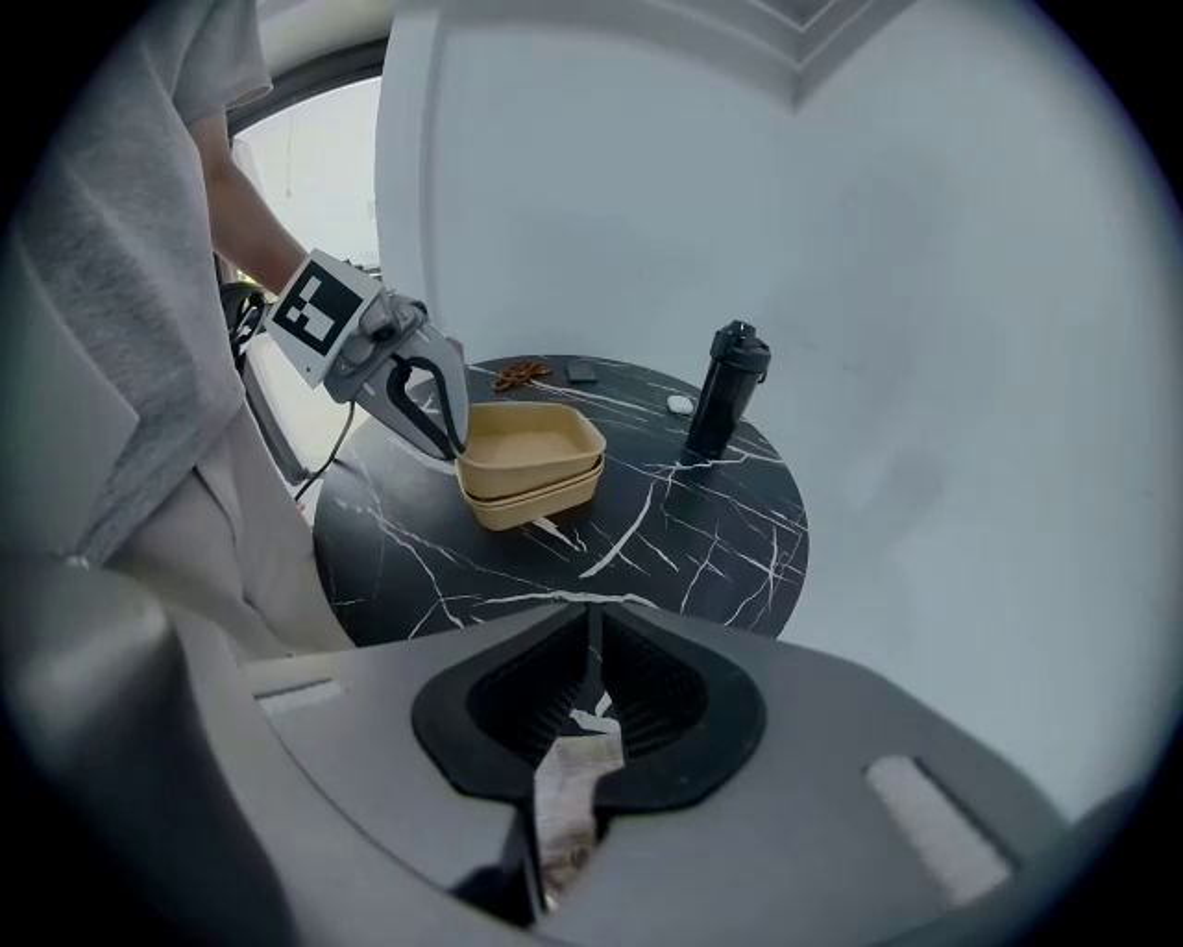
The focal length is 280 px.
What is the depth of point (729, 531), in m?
0.336
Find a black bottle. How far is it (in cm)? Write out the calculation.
Location: (723, 389)
Edge pixels: (703, 384), (750, 397)
Size in the image = √((750 - 703)² + (397 - 384)²) = 49 px
Real size ≈ 7.2 cm
Depth = focal length · real size / size in the image = 280 · 7.2 / 49 = 41.1 cm
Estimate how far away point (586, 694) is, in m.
0.189
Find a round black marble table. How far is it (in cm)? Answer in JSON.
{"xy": [712, 539], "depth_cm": 32.5}
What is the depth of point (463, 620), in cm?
22.3
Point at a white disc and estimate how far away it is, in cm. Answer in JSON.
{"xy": [679, 404], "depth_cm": 55.7}
